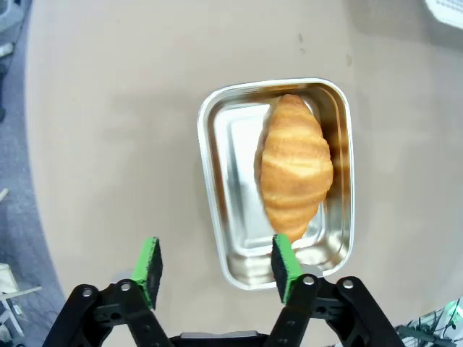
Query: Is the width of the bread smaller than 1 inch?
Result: nope
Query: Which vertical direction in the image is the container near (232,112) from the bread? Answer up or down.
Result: up
